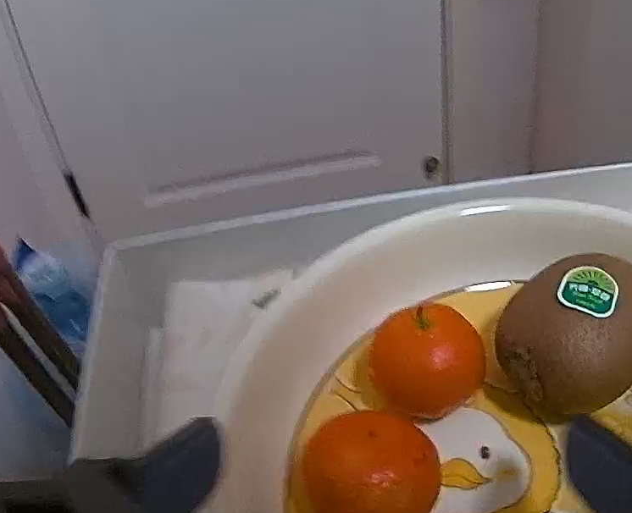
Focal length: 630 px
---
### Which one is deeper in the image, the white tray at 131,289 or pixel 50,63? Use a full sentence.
Ranking pixel 50,63 and the white tray at 131,289 by depth, the farther comes out as pixel 50,63.

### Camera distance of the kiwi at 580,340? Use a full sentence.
The distance from the camera to the kiwi at 580,340 is 17.2 cm.

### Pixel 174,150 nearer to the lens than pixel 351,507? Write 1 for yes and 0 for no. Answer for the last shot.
0

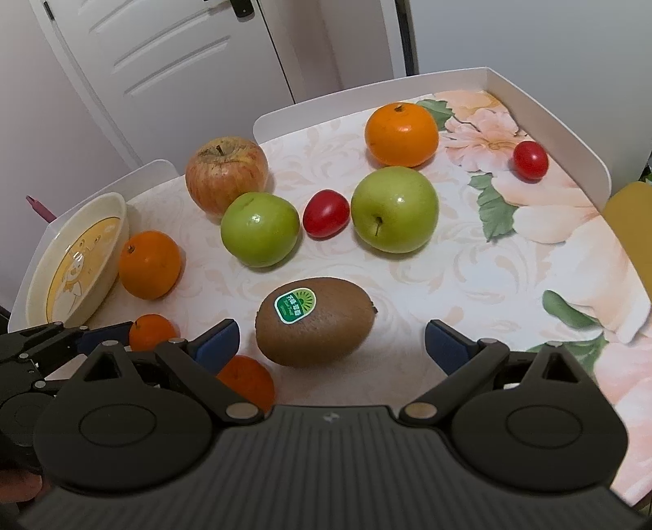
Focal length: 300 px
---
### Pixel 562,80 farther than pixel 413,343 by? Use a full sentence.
Measured from the camera, pixel 562,80 sits behind pixel 413,343 by 18.4 cm.

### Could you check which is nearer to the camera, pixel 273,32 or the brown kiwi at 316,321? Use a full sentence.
Between pixel 273,32 and the brown kiwi at 316,321, the one more in the foreground is the brown kiwi at 316,321.

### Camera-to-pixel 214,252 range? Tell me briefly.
The range from the camera to pixel 214,252 is 24.0 cm.

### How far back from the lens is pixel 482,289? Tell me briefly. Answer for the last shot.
The image puts pixel 482,289 at a depth of 16.7 cm.

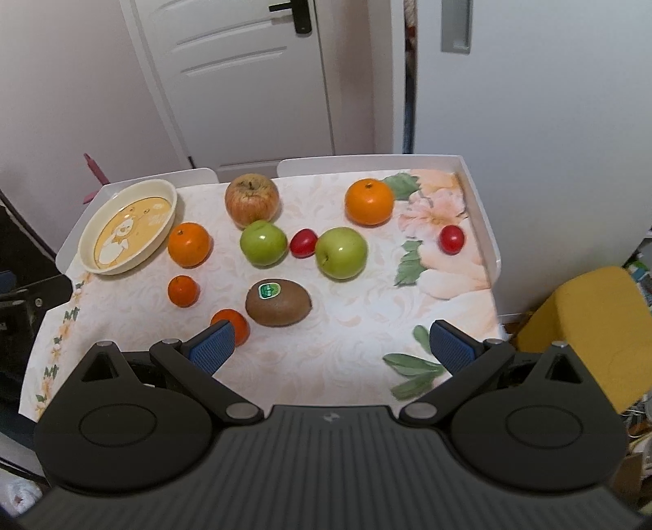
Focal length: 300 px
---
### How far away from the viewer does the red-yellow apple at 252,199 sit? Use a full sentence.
The camera is separated from the red-yellow apple at 252,199 by 35.5 cm.

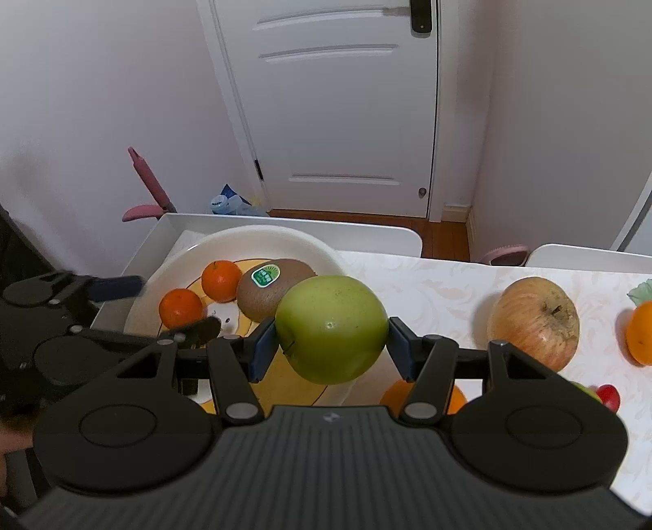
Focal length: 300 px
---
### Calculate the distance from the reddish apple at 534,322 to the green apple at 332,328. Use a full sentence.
Between the reddish apple at 534,322 and the green apple at 332,328, the distance is 13.1 cm.

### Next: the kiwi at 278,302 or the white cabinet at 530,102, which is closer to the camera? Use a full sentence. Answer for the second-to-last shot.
Out of the kiwi at 278,302 and the white cabinet at 530,102, closest to the camera is the kiwi.

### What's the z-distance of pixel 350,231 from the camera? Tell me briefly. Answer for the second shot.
Along the camera's viewing axis, pixel 350,231 is 21.8 cm out.

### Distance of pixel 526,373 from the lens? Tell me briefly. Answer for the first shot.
The camera depth at pixel 526,373 is 18.0 cm.

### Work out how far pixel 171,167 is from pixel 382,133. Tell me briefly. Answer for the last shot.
The estimated distance from pixel 382,133 to pixel 171,167 is 77.0 cm.

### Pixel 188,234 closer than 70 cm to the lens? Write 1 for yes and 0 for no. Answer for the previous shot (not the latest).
1

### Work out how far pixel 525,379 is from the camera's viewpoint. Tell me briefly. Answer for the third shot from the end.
Pixel 525,379 lies at roughly 6.2 cm from the camera.

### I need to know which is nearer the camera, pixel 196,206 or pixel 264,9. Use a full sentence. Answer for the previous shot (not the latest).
From the camera's viewpoint, the closer of pixel 196,206 and pixel 264,9 is pixel 196,206.

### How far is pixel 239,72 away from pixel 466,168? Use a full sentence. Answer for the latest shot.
A string stretched from pixel 239,72 to pixel 466,168 would measure 97.6 cm.

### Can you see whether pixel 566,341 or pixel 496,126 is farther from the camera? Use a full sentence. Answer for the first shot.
Looking at pixel 566,341 and pixel 496,126, the one further back is pixel 496,126.

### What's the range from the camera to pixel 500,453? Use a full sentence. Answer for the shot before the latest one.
From where the picture was taken, pixel 500,453 is about 3.9 cm away.

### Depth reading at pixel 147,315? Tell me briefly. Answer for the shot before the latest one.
The range from the camera to pixel 147,315 is 32.4 cm.

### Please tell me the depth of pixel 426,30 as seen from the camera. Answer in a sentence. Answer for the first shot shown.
The distance between the camera and pixel 426,30 comes out to 109.3 cm.

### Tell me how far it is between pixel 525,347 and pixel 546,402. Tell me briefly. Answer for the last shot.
Going straight from pixel 525,347 to pixel 546,402 covers 12.6 cm.

